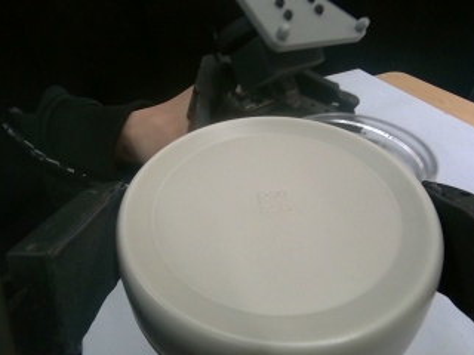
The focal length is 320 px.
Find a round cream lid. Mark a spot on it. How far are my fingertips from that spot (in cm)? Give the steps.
Where the fingertips would meet: at (266, 196), depth ≈ 11.2 cm
Round cream lid: at (276, 228), depth ≈ 7.5 cm
Forward = object depth - fingertip depth = 7.5 - 11.2 = -3.7 cm
Right of the fingertips ≈ -0.1 cm
Down from the fingertips ≈ 0.5 cm
Straight-line distance = √(forward² + right² + down²) = √((-3.7)² + (-0.1)² + 0.5²) = 3.7 cm
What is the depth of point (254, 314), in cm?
6.1
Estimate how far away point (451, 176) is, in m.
0.36
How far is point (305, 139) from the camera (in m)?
0.10
